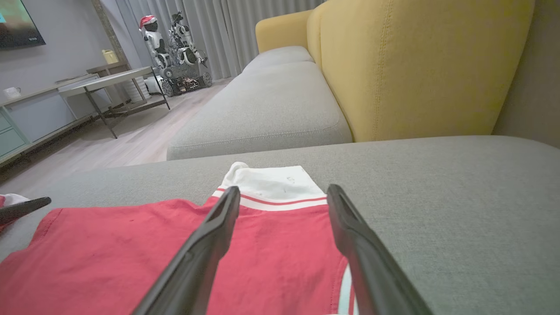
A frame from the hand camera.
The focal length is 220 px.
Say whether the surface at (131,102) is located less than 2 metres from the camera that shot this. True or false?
false
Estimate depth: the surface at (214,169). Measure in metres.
~0.393 metres
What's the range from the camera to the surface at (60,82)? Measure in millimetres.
~2111 millimetres
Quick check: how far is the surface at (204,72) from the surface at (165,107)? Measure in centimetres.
~102.1 centimetres
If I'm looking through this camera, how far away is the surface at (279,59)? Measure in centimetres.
~173.6 centimetres
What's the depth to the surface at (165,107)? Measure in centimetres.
~256.1 centimetres
